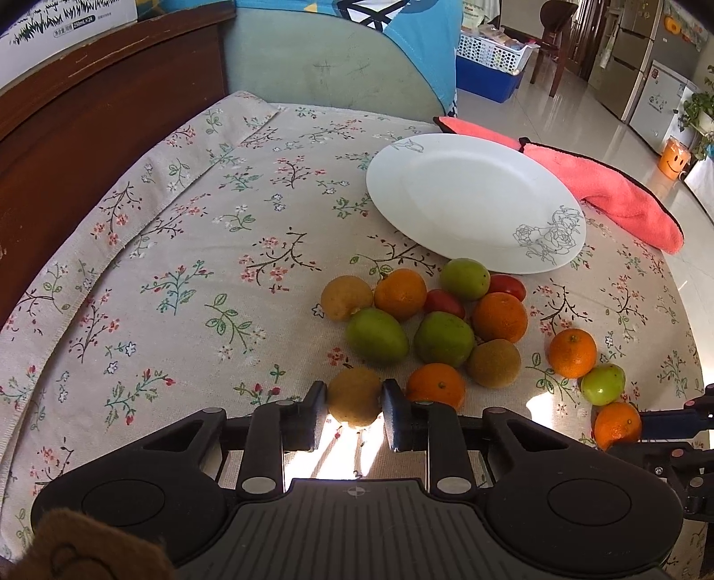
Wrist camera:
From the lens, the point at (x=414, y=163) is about 30 cm away.
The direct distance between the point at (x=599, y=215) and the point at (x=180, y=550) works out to 44 cm.
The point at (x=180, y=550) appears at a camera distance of 4 cm.
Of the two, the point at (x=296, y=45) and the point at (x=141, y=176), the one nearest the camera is the point at (x=141, y=176).
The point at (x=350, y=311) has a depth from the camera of 18 cm.
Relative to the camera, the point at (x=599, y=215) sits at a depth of 31 cm.
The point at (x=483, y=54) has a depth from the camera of 123 cm.
